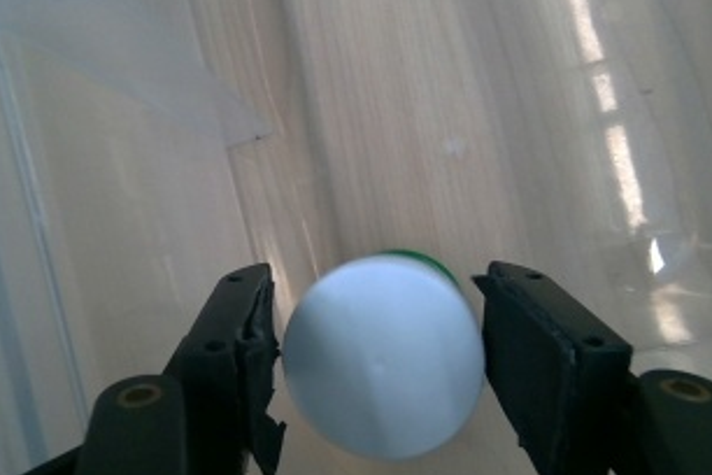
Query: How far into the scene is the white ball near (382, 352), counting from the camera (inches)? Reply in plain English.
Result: The z-distance from the camera to the white ball near (382, 352) is 3.2 inches.
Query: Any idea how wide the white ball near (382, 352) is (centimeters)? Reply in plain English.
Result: Measured across, the white ball near (382, 352) comes to 3.3 centimeters.
